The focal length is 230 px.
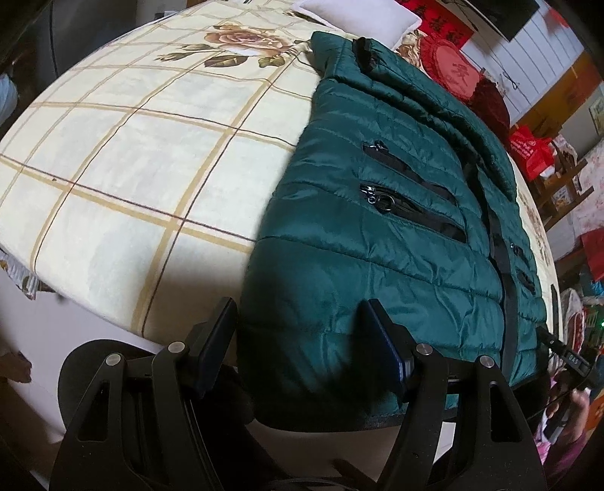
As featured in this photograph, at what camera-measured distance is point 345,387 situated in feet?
0.308

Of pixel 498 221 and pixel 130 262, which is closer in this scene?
pixel 130 262

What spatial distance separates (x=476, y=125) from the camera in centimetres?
23.9

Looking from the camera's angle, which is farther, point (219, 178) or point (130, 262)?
point (219, 178)

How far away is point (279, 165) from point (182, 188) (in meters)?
0.076

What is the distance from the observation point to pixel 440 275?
13.7 cm

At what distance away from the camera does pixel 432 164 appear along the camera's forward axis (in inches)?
8.39

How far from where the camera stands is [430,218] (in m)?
0.160

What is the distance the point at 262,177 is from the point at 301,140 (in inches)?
1.54

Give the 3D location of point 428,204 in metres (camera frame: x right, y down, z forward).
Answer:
(0.106, -0.035, 0.167)

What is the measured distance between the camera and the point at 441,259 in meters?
0.142

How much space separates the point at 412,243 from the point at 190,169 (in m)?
0.162

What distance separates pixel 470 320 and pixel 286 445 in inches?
5.84

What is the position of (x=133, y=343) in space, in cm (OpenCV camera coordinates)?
(-9.0, 5.2, 9.5)

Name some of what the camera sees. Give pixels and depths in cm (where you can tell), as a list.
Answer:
- dark green quilted puffer jacket (381, 211): 14.5 cm
- red bag (532, 150)

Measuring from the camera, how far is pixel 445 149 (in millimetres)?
244

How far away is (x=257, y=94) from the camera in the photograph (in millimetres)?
207
